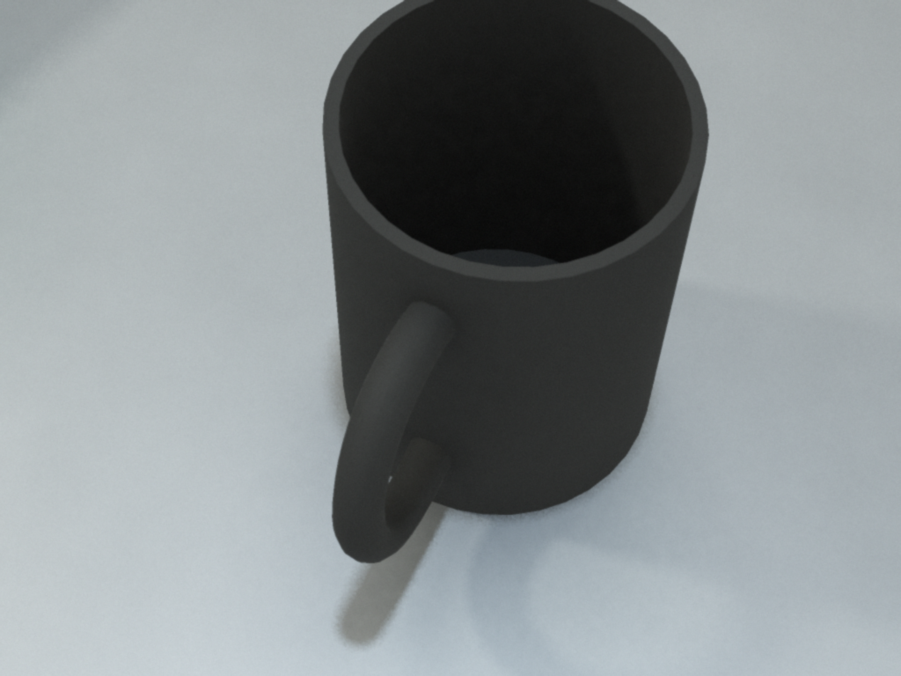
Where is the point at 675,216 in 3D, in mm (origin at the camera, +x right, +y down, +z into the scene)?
(40, -22, 306)

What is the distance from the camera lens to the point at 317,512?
1.246 feet

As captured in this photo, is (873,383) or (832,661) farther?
(873,383)

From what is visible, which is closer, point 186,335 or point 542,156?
point 542,156

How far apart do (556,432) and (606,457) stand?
0.029 metres

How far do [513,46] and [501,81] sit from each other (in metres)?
0.011

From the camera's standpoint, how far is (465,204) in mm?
395

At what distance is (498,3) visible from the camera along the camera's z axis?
1.108ft

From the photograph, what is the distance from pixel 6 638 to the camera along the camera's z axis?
0.364m

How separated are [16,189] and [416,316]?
15.7 cm

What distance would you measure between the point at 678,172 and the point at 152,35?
0.176 m

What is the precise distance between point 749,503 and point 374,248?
12.1 cm

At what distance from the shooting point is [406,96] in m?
0.351

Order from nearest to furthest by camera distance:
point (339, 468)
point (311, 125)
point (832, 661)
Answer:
point (339, 468) < point (832, 661) < point (311, 125)

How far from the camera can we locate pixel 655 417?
393mm

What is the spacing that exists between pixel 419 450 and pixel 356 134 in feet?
0.221

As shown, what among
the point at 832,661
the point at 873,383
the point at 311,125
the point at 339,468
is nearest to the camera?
the point at 339,468

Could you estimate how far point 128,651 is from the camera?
14.28 inches

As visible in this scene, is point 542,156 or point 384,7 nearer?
point 542,156

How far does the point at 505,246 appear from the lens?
41.1 centimetres

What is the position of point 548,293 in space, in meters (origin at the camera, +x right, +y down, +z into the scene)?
(0.017, -0.008, 0.302)

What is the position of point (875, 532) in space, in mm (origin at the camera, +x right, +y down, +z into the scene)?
(94, 43, 379)

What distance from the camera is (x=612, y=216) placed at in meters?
0.380
